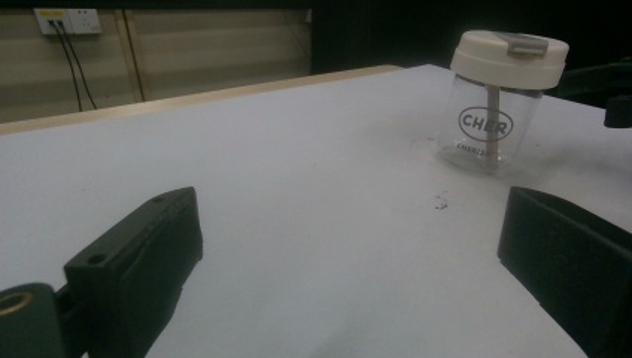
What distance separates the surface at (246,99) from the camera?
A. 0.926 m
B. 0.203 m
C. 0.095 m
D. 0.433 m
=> D
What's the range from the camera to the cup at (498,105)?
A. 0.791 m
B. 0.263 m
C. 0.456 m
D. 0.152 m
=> B
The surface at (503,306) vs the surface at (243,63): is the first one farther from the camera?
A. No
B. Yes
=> A
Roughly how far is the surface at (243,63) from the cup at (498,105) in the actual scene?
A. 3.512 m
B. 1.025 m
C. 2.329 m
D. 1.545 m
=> D
